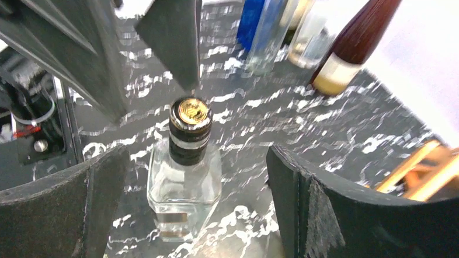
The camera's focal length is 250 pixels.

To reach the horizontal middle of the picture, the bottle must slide left.
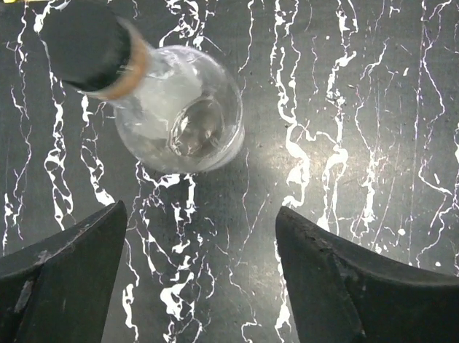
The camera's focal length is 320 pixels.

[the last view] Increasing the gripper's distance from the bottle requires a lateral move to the right.
